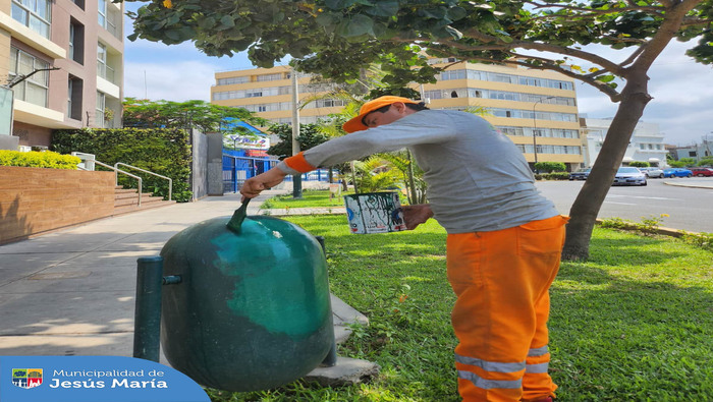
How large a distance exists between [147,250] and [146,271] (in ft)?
16.3

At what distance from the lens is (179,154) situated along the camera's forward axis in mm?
16047

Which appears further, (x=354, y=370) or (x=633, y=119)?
(x=633, y=119)

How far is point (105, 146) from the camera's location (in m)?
15.8

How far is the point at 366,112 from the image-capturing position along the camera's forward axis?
1992 mm

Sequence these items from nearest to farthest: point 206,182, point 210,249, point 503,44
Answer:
1. point 210,249
2. point 503,44
3. point 206,182

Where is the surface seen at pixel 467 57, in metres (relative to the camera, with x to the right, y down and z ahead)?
(1.49, -1.94, 5.63)

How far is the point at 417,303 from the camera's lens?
3.50 metres

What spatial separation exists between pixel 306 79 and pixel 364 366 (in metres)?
56.9

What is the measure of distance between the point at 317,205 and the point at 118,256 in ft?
29.5

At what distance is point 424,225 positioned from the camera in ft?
30.0

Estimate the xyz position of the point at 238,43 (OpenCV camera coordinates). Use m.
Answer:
(-1.16, -1.56, 4.13)

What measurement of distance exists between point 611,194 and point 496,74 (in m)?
43.3

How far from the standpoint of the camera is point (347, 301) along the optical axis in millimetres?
3561

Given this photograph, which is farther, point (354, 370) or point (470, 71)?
point (470, 71)

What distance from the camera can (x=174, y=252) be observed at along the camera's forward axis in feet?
5.14

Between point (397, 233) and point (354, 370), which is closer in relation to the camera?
point (354, 370)

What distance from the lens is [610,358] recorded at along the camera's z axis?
2398 mm

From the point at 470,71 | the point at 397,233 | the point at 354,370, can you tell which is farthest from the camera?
the point at 470,71

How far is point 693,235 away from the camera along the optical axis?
20.4 feet

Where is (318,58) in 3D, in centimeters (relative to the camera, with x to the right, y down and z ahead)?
(-53, -199, 582)

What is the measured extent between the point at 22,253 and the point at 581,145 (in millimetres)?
67949

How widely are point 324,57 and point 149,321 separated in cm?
497
